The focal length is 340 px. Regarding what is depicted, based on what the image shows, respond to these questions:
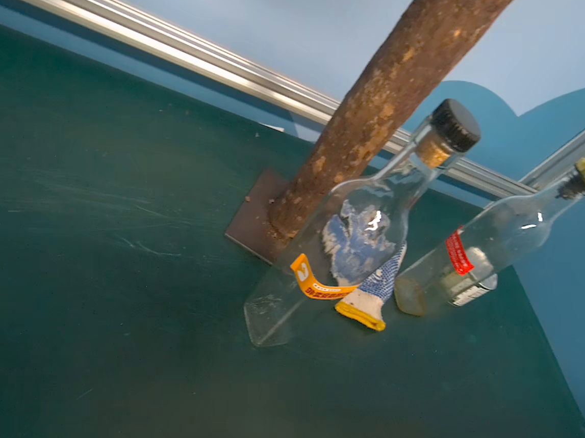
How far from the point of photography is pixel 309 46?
507 millimetres

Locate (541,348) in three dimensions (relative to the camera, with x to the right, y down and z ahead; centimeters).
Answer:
(45.6, 22.1, 58.7)

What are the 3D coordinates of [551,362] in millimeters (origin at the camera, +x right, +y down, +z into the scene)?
(469, 243, 578)

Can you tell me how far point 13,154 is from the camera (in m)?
0.35

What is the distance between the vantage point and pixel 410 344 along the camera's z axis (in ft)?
1.46

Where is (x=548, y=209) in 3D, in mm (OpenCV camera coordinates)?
(261, -8, 343)

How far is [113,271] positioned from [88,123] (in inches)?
6.96

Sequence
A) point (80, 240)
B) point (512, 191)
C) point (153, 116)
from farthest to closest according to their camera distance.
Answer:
point (512, 191) → point (153, 116) → point (80, 240)

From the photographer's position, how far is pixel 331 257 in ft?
0.80

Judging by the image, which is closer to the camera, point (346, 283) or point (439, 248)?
point (346, 283)

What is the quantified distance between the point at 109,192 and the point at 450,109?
1.082 feet

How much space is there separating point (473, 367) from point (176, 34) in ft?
1.89

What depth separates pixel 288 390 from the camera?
13.15 inches

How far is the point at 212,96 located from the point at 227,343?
0.33 m

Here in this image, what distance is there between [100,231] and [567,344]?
78.2 centimetres

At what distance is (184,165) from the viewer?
1.427ft

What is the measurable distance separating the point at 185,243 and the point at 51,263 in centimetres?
11.9

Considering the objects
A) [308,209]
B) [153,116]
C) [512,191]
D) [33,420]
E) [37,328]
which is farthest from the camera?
[512,191]

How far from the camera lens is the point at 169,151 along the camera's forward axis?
1.433 feet

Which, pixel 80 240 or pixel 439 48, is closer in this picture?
pixel 439 48

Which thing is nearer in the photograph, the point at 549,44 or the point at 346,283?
the point at 346,283

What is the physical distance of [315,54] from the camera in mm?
518

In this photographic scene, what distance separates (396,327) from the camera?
448 mm
